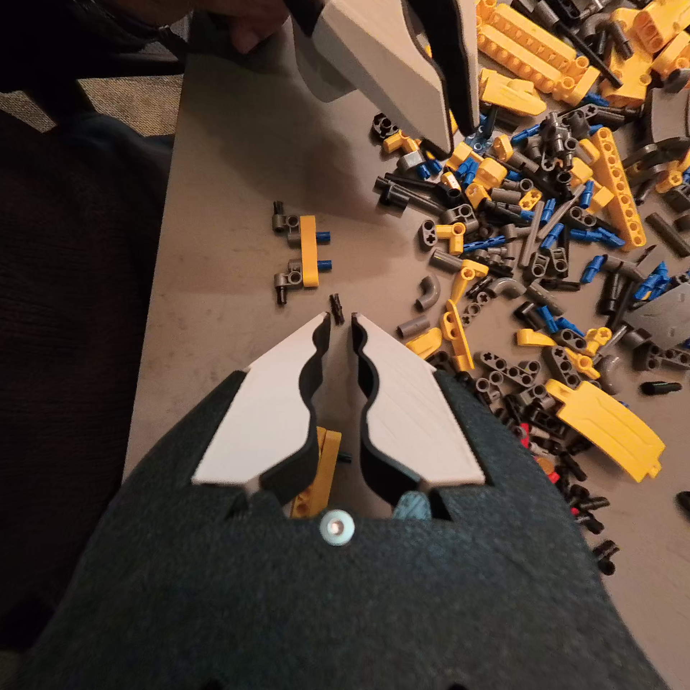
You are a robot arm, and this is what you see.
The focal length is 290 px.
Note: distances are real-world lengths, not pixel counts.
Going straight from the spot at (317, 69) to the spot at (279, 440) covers 5.9 in.
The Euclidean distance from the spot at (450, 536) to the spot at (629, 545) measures 7.2 in.
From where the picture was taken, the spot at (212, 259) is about 6.4 in away.
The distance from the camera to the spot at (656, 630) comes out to 5.9 in.
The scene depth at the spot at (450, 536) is 2.0 in.
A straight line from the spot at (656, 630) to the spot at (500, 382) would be 6.0 in long.
